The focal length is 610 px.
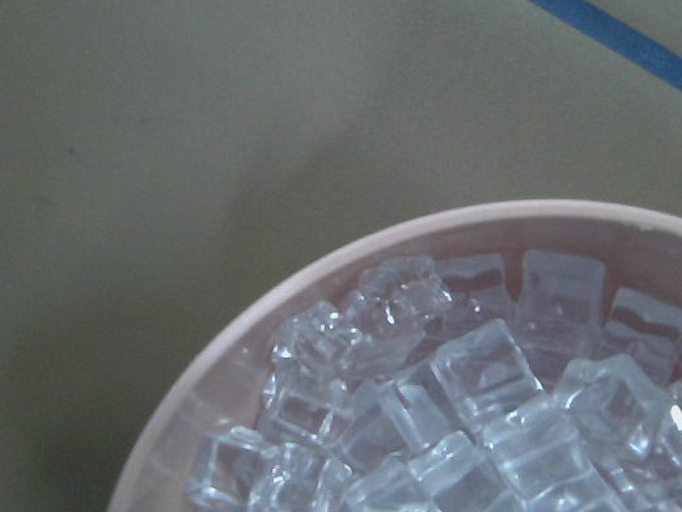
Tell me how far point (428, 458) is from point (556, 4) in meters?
0.161

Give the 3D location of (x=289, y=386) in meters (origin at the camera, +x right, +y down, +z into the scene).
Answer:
(-0.015, 0.039, 0.180)

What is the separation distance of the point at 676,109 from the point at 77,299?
230 mm

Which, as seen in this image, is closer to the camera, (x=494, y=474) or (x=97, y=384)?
(x=494, y=474)

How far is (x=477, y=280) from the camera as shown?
0.178 metres

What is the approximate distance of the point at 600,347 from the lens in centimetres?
17.6

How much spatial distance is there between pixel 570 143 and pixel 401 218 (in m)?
0.067

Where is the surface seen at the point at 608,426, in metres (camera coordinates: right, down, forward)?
(0.075, 0.048, 0.170)

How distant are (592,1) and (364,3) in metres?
0.081

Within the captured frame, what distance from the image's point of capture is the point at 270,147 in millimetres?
220

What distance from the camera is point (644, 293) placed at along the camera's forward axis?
0.580 feet

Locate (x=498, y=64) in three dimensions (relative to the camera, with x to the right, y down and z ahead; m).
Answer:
(0.056, -0.069, 0.216)

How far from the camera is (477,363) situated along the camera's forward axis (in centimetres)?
17.3

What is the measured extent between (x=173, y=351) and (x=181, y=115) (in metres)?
0.087

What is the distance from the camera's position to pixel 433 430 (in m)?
0.176

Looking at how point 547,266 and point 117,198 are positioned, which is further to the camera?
point 117,198

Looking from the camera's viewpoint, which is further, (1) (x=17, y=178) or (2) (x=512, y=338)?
(1) (x=17, y=178)

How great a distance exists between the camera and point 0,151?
0.725 ft

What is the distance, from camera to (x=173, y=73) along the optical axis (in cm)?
21.7

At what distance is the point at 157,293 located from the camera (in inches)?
8.92

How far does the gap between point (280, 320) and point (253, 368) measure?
0.059 feet
